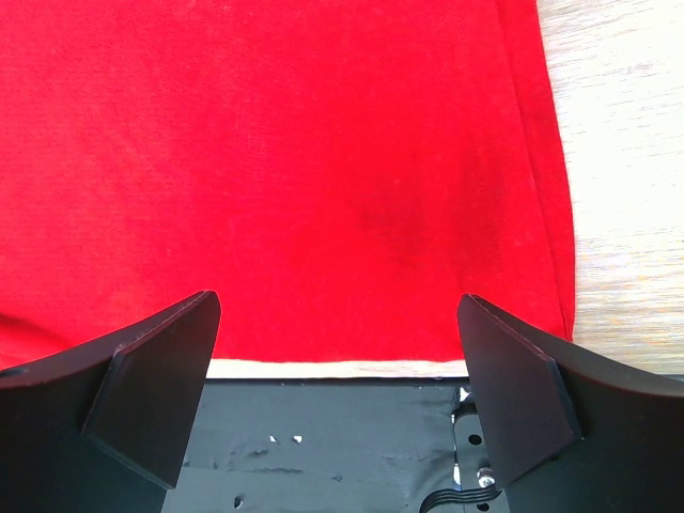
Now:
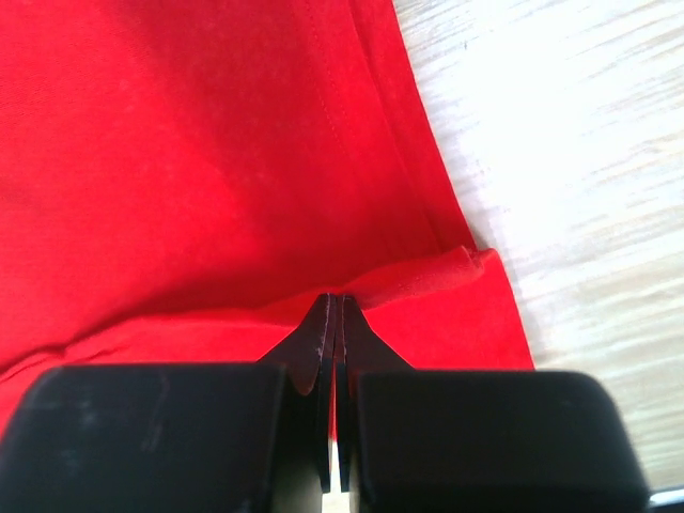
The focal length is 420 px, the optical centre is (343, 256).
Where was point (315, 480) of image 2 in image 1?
on the gripper
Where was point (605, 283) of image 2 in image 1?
out of view
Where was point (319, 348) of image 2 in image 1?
on the gripper
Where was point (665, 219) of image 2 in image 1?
out of view
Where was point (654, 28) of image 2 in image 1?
out of view
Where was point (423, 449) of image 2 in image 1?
on the gripper
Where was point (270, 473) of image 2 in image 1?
on the gripper
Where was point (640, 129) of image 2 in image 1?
out of view
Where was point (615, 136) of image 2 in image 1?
out of view
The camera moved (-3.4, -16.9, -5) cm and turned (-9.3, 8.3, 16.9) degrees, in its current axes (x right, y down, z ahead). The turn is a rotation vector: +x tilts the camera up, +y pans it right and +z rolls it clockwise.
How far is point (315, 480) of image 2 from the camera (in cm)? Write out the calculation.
Match in image 1: it moves with the camera, so can't triangulate
Depth ≈ 7.3 cm
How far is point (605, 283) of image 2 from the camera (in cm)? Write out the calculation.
Match in image 1: out of view, so can't triangulate
Depth ≈ 17.8 cm
